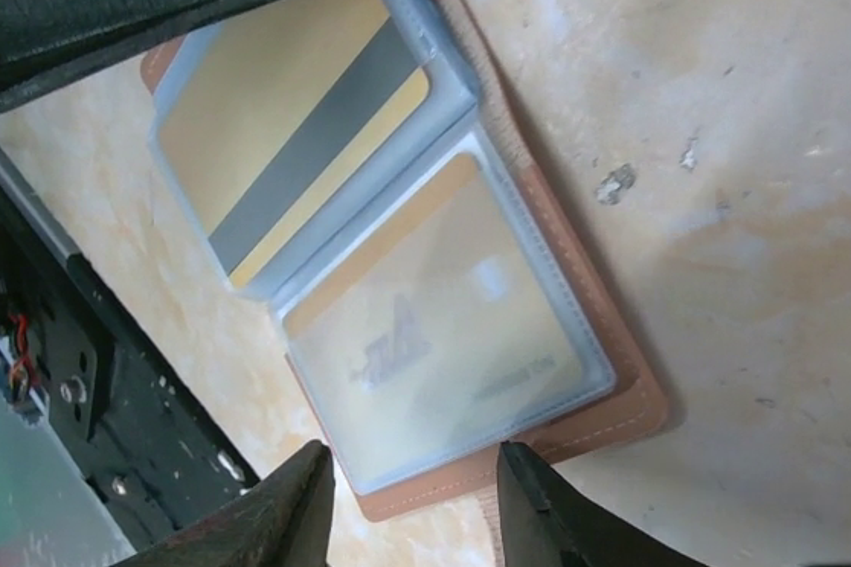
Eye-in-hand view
- How far ahead of the fingertips is the tan credit card near <436, 358>, measured along the gripper's pointing direction?
- About 0.025 metres.
- By how much, and which way, is the tan credit card near <436, 358> off to the side of the gripper?
- Right 0.004 metres.
